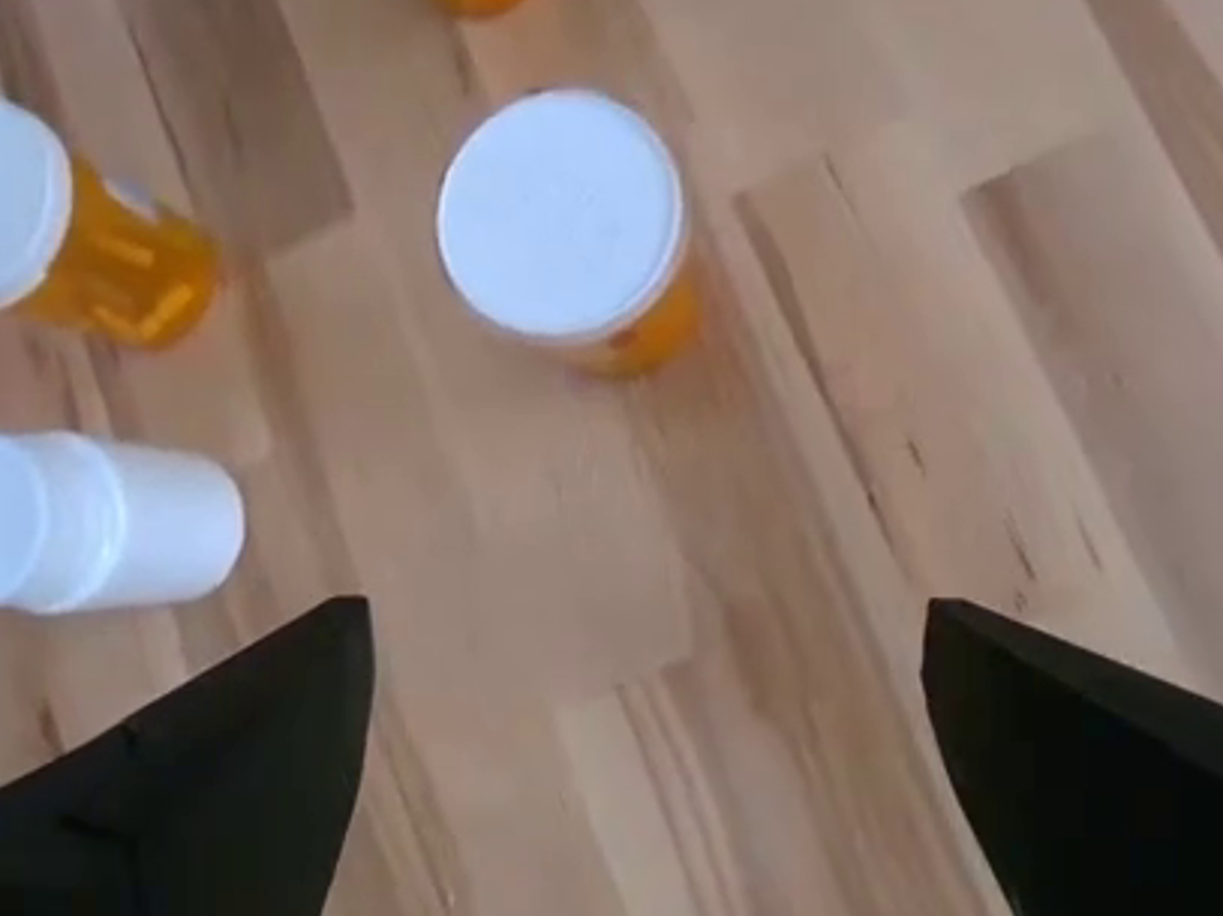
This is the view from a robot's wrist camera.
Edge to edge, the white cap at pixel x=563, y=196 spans 5 cm.
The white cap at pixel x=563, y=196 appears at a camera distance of 17 cm.
